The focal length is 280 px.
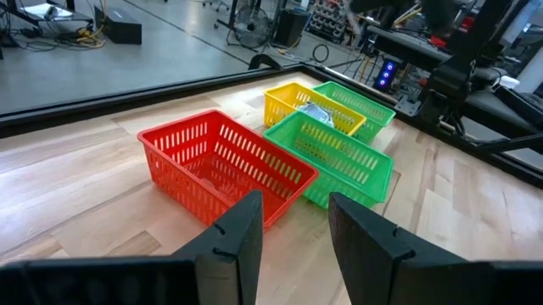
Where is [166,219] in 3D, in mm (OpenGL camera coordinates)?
(-108, -64, -274)

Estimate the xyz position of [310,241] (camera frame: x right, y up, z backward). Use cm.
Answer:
(4.0, -9.6, -30.2)

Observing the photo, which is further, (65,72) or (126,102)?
(65,72)

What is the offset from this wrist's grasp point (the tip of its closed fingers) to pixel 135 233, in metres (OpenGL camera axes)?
(-0.138, -0.054, -0.143)

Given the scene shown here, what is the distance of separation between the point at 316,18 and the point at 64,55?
295.5 centimetres

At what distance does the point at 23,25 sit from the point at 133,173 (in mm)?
3393

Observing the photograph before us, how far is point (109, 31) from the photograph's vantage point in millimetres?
2837

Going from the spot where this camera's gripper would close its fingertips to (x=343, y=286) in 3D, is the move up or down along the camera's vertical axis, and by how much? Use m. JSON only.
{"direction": "down", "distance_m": 0.110}

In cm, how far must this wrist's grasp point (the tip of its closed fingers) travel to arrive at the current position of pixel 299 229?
21.4

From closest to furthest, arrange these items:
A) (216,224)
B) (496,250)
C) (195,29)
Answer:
(216,224)
(496,250)
(195,29)

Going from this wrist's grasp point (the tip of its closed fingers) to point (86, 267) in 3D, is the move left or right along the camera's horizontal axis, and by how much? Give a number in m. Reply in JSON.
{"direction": "left", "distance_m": 0.035}

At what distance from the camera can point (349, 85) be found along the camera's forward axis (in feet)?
2.592

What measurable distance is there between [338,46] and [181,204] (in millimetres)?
3964

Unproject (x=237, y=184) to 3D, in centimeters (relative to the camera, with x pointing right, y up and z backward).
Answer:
(-4.5, -3.7, -34.6)

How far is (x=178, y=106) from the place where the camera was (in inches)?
18.10

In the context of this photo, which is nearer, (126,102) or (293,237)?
(293,237)

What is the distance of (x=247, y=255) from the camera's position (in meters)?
0.071

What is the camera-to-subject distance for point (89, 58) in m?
2.378

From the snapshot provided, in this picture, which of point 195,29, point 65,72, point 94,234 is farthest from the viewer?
point 195,29

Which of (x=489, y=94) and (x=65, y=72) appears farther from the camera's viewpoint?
(x=65, y=72)

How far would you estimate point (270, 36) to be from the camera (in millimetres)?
3439

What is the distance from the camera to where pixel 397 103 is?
2.434 ft

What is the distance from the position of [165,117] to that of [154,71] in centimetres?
228.4

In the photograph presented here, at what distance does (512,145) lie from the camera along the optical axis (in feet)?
2.018

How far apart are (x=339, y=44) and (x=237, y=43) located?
1.413m

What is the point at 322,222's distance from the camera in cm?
33.2

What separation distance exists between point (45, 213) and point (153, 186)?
94mm
